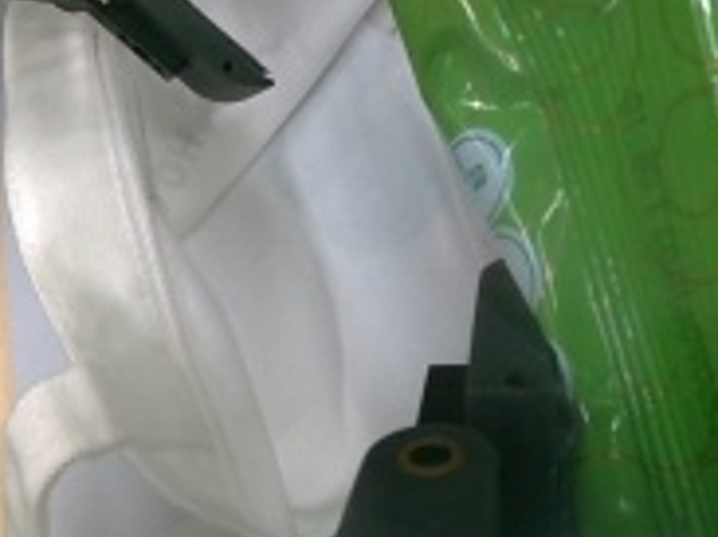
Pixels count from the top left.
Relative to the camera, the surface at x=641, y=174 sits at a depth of 73mm.
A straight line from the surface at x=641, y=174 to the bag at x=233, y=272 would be 220mm long.
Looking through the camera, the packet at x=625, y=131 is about 73mm away.
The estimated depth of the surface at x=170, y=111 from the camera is 275mm.
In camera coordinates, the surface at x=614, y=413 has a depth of 78mm.
